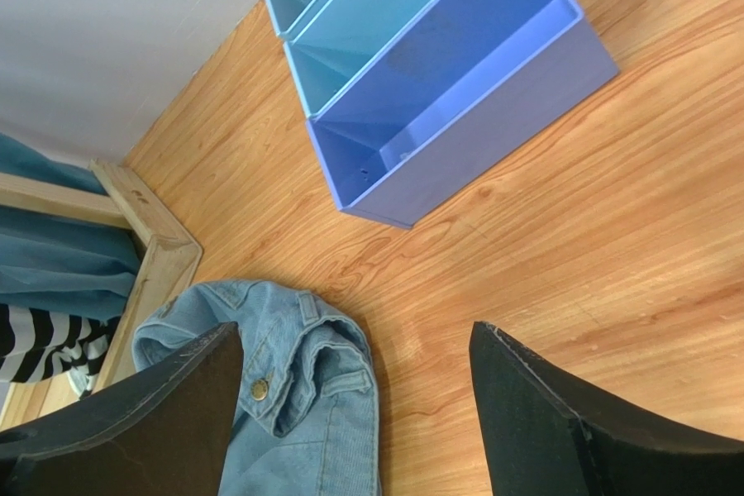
Is the tray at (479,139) sitting left or right of the fingertips?
Right
Would the gripper still be short of the tray after advancing 100mm in the direction it points?
Yes
